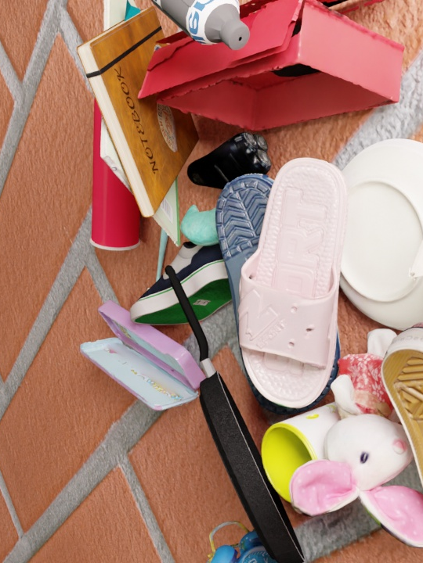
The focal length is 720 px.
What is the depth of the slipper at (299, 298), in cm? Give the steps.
Edges: (299, 158), (281, 406)
True span across the view ≈ 23.1 cm
Span in the image = √((299 - 281)² + (406 - 158)²) = 249 px
Distance from the camera = focal length · true span / span in the image = 720 · 23.1 / 249 = 66.8 cm
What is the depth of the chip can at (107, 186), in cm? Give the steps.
Edges: (96, 102), (92, 244)
True span across the view ≈ 19.2 cm
Span in the image = √((96 - 92)² + (244 - 102)²) = 142 px
Distance from the camera = focal length · true span / span in the image = 720 · 19.2 / 142 = 97.4 cm
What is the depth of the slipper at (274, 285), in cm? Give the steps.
Edges: (290, 160), (290, 414)
True span across the view ≈ 26.6 cm
Span in the image = 414 - 160 = 254 px
Distance from the camera = focal length · true span / span in the image = 720 · 26.6 / 254 = 75.4 cm
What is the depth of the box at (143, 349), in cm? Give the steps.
Edges: (98, 308), (204, 377)
True span across the view ≈ 17.8 cm
Span in the image = √((204 - 98)² + (377 - 308)²) = 126 px
Distance from the camera = focal length · true span / span in the image = 720 · 17.8 / 126 = 101.7 cm
